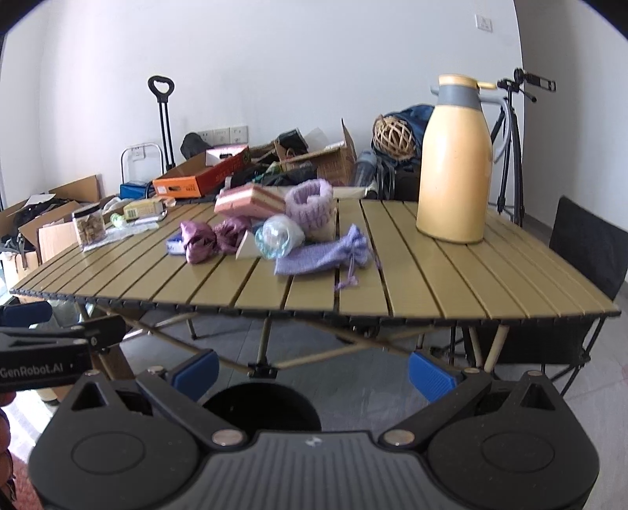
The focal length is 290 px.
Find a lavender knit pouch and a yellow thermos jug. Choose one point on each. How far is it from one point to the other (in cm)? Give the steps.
Lavender knit pouch: pixel (308, 201), depth ≈ 44.1 cm
Yellow thermos jug: pixel (456, 162), depth ≈ 42.9 cm
Difference across the image ≈ 26.5 cm
Depth difference = 44.1 − 42.9 = 1.2 cm
Total distance = √(difference across the image² + depth difference²) = √(26.5² + 1.2²) = 26.5 cm
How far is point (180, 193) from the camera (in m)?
0.871
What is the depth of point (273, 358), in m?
0.948
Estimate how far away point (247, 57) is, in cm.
103.4
